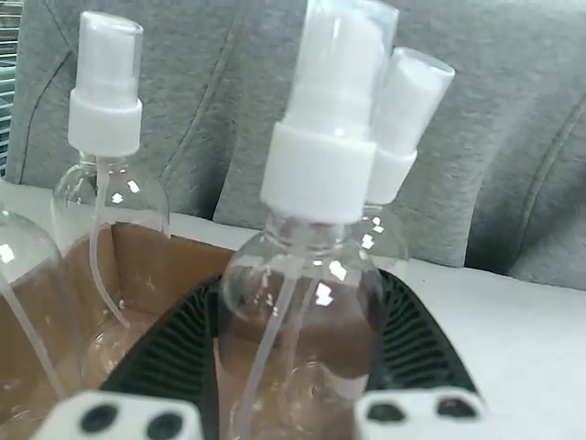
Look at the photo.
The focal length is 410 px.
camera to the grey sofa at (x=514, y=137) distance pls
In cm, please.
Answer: 26.8
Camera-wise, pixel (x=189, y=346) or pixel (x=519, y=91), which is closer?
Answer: pixel (x=189, y=346)
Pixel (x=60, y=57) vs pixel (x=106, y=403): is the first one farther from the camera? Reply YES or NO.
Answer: YES.
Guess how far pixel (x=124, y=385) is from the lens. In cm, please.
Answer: 8.2
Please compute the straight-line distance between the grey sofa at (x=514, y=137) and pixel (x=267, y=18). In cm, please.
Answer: 17.3
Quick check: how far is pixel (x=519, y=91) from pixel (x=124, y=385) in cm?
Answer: 26.3
